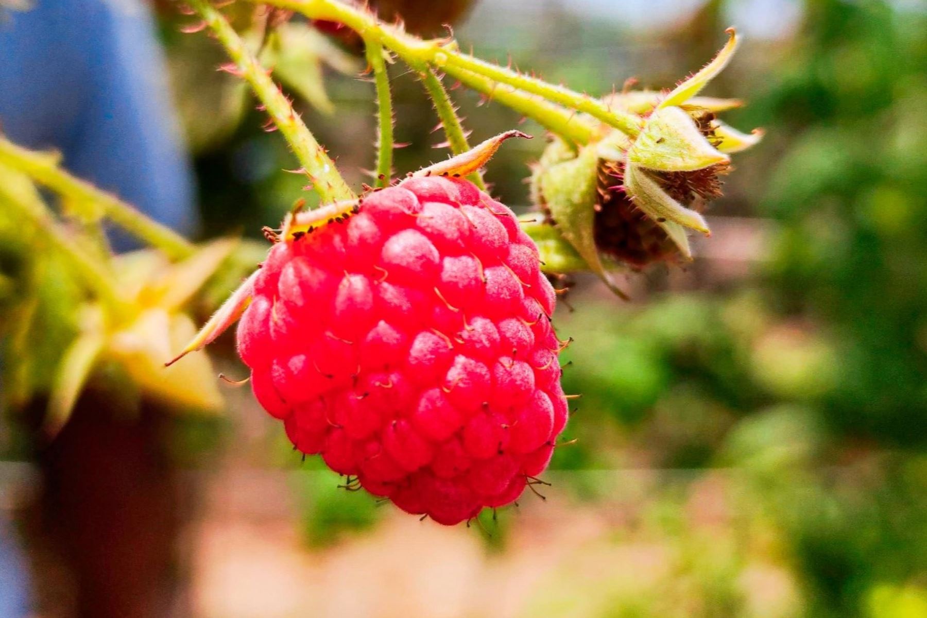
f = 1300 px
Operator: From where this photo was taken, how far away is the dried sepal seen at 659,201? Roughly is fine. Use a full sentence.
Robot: The z-distance from the camera to the dried sepal seen at 659,201 is 9 cm.
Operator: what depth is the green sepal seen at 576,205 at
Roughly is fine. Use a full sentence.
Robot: The picture puts the green sepal seen at 576,205 at a depth of 9 cm.
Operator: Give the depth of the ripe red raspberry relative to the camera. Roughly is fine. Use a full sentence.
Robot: The ripe red raspberry appears at a camera distance of 8 cm.
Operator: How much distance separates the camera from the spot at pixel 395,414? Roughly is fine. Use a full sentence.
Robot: The depth of the spot at pixel 395,414 is 8 cm.
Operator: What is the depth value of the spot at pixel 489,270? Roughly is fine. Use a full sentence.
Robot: Relative to the camera, the spot at pixel 489,270 sits at a depth of 8 cm.
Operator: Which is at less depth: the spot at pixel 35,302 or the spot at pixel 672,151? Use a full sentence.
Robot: Out of the spot at pixel 35,302 and the spot at pixel 672,151, closest to the camera is the spot at pixel 672,151.
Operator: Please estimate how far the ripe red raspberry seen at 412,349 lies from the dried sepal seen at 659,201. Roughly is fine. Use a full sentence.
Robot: The ripe red raspberry seen at 412,349 and the dried sepal seen at 659,201 are 2 cm apart.
